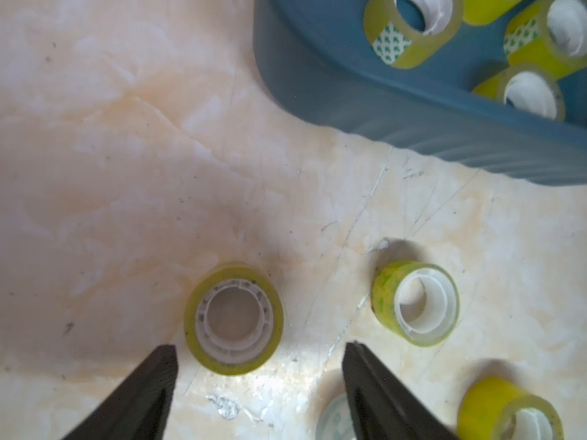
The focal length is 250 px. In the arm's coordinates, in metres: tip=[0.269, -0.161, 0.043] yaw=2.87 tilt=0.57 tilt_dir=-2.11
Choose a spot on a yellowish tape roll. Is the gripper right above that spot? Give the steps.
Yellowish tape roll: at (234, 315)
Spot straight below the gripper: (249, 331)
Offset right in the image ≈ -0.007 m
Offset up in the image ≈ 0.005 m
Image right, in the arm's axes = (cos(yaw), sin(yaw)) = (cos(2.87), sin(2.87)) = (-0.963, 0.268)
Image up, in the arm's axes = (-sin(yaw), cos(yaw)) = (-0.268, -0.963)
Move = offset right · image right + offset up · image up = -0.007 · (-0.963, 0.268) + 0.005 · (-0.268, -0.963) = (0.005, -0.007) m
Goal = tip + move = (0.269, -0.161) + (0.005, -0.007) = (0.274, -0.168) m
Length of the move = √(0.005² + (-0.007)²) = 0.009 m
Lined up (within 0.02 m)? 0.009 < 0.02, so yes
